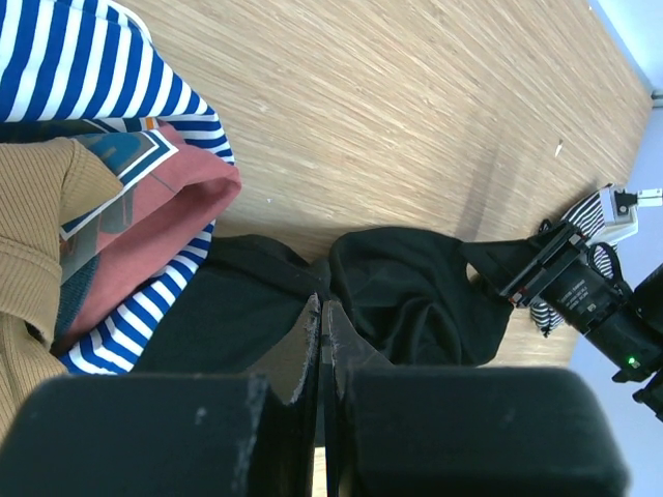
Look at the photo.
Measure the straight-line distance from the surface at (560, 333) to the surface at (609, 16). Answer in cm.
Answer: They're about 53 centimeters apart.
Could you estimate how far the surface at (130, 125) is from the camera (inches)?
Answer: It's about 7 inches away.
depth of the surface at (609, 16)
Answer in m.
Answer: About 0.60 meters.
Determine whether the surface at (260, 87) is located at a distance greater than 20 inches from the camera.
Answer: Nope
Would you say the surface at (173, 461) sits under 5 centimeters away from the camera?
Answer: Yep
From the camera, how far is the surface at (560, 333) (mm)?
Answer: The depth is 751 millimeters.
